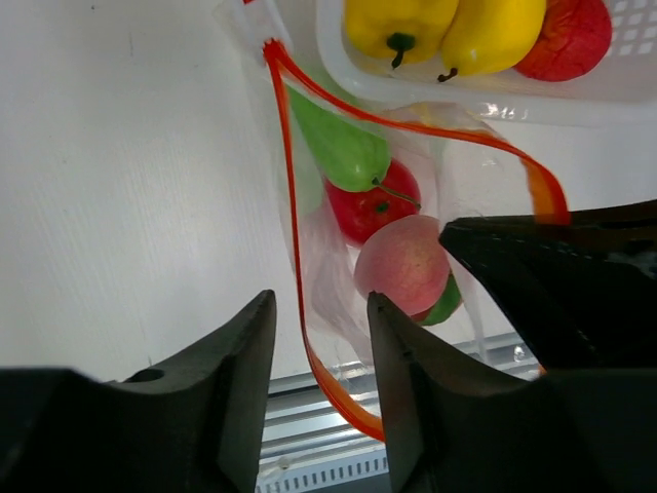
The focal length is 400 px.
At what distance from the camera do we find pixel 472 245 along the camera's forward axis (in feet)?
0.58

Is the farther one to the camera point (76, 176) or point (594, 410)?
point (76, 176)

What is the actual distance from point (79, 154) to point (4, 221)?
8.3cm

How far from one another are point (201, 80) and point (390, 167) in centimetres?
16.2

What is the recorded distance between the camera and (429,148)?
35.8 cm

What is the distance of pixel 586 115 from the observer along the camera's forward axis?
0.27 meters

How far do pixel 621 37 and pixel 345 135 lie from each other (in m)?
0.23

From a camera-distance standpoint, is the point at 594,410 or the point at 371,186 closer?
the point at 594,410

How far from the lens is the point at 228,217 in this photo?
0.35 m

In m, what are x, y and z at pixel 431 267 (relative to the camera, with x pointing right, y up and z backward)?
(0.061, -0.010, -0.241)

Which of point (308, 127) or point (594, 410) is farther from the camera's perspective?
point (308, 127)

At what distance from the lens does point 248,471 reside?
0.10m

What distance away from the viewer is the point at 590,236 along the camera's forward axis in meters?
0.14

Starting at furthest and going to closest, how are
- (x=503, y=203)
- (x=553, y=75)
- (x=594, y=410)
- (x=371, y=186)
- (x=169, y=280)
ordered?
(x=503, y=203) > (x=169, y=280) > (x=553, y=75) > (x=371, y=186) > (x=594, y=410)

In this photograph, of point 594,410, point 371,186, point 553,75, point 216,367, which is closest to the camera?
point 594,410

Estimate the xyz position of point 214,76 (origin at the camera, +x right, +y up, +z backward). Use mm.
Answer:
(-90, 135, -309)

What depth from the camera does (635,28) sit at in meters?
0.29

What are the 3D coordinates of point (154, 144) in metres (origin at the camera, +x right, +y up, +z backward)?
(-0.140, 0.085, -0.318)

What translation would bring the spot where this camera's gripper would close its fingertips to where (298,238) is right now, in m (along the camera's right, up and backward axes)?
(-0.026, 0.029, -0.208)

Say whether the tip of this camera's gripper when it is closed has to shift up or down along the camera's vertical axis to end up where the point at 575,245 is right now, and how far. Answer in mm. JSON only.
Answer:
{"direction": "up", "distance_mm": 21}

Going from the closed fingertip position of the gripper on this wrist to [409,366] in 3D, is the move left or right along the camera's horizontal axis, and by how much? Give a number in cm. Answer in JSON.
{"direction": "right", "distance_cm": 1.8}

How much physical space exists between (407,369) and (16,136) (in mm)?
350

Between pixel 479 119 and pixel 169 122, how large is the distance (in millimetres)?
232

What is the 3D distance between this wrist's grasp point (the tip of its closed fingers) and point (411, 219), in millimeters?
127

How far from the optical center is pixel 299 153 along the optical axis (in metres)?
0.33

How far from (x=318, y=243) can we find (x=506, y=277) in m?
0.20

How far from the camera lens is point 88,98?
0.30m
